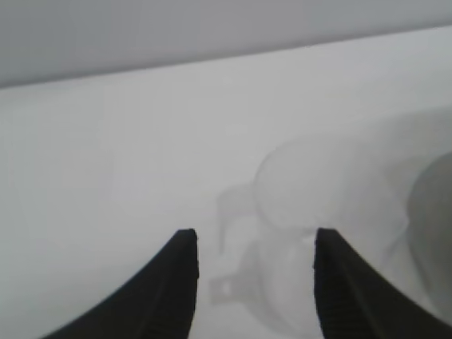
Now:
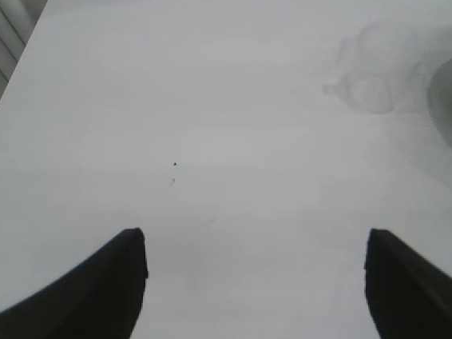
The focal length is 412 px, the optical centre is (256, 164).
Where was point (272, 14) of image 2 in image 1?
[112, 157]
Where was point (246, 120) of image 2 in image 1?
out of view
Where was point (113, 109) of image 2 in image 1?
out of view
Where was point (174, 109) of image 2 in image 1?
out of view
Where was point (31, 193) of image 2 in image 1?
out of view
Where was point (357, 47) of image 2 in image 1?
[264, 191]
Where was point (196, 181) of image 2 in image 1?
out of view
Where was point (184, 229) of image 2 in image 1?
out of view
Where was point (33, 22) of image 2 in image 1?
out of view
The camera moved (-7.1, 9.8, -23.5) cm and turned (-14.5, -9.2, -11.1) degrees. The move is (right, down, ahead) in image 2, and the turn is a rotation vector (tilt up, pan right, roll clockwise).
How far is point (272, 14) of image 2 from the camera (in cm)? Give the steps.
Match in image 1: (112, 157)
Lens distortion: small
With the camera's turn undone = (112, 157) rotated by (14.5, 9.2, 11.1) degrees = (192, 31)
Shift in x = 192 - 272 = -80 px
Pixels from centre = 192 - 256 = -64 px
Depth = (focal length × move right - pixels from centre × move ahead) / shift = (412 × (-7.1) - (-64) × (-23.5)) / (-80) = (-2925.2 - 1504) / (-80) = -4429.2 / (-80) = 55.4 cm
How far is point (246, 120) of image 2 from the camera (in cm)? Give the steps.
Match in image 1: out of view, so can't triangulate
Depth by eye ≈ 45.0 cm
